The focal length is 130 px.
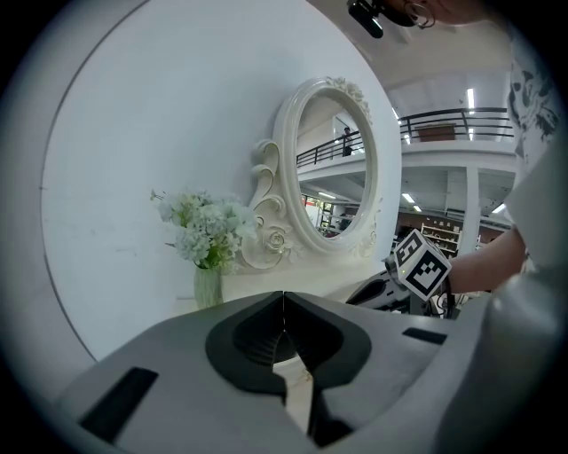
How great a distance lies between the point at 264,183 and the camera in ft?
1.001

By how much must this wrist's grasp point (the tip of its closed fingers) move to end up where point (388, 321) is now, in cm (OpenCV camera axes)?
(4.6, -0.5, -6.0)

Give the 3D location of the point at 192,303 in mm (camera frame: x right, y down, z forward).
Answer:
(-232, 196, 275)

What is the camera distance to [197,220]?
0.159 metres

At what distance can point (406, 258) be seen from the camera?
0.158 metres

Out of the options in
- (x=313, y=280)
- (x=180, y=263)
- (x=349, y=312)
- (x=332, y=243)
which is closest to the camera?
(x=349, y=312)

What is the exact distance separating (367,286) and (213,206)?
0.315 metres

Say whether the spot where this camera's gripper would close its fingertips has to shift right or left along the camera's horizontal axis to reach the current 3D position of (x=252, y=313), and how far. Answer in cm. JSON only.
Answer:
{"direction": "left", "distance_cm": 2.6}

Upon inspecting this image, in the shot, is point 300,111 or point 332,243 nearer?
point 300,111

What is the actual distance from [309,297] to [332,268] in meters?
0.416

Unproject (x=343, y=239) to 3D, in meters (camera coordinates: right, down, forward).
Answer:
(0.230, 0.050, 0.492)

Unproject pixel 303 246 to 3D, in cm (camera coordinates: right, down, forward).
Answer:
(5.8, 6.0, 39.2)

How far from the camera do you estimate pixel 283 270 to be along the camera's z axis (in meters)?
0.373

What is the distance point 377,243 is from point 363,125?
61.5 cm

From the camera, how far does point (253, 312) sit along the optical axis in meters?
0.071

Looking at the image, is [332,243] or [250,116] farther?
[332,243]

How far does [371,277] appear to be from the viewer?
0.808 feet

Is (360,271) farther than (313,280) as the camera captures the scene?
Yes

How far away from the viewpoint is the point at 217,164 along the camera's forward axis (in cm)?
28.6

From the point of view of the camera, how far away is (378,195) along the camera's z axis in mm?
556

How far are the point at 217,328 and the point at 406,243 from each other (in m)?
0.275

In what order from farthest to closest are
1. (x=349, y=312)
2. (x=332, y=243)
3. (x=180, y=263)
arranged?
(x=332, y=243) > (x=180, y=263) > (x=349, y=312)

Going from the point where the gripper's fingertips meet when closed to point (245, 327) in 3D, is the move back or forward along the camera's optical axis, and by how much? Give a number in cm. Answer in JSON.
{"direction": "back", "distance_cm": 4.9}

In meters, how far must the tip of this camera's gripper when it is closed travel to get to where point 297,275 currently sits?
0.273

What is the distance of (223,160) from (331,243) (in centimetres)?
40.6

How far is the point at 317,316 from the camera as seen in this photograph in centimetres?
6.5

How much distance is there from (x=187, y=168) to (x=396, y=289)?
47.5cm
